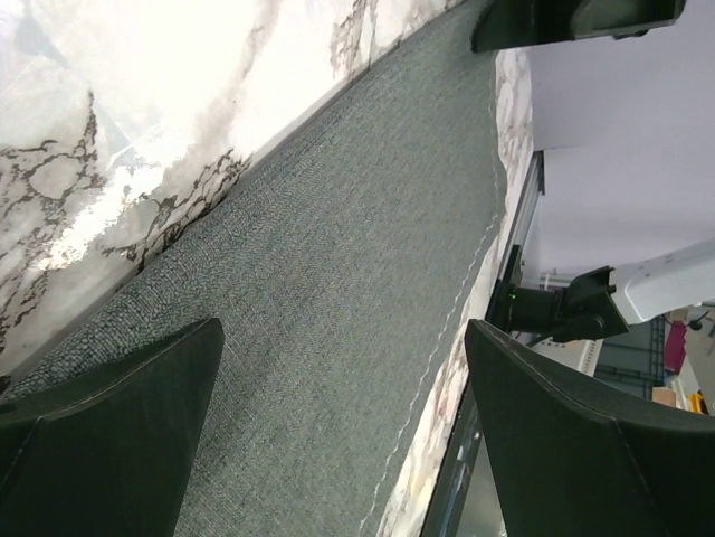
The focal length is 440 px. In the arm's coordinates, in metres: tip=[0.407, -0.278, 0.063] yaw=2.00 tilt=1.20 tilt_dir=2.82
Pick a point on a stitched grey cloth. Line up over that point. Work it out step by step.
Stitched grey cloth: pixel (333, 265)
Spot straight below the gripper: (251, 316)
Offset right in the image ≈ 0.060 m
Offset up in the image ≈ 0.013 m
Image right, in the arm's axes = (cos(yaw), sin(yaw)) = (cos(2.00), sin(2.00)) = (-0.416, 0.909)
Image up, in the arm's axes = (-sin(yaw), cos(yaw)) = (-0.909, -0.416)
Move = offset right · image right + offset up · image up = 0.060 · (-0.416, 0.909) + 0.013 · (-0.909, -0.416) = (-0.037, 0.049) m
Target = tip + move = (0.407, -0.278) + (-0.037, 0.049) = (0.370, -0.229) m
Distance to move = √((-0.037)² + 0.049²) = 0.061 m
Lined up before the move (within 0.02 m)? 0.061 ≥ 0.02, so no
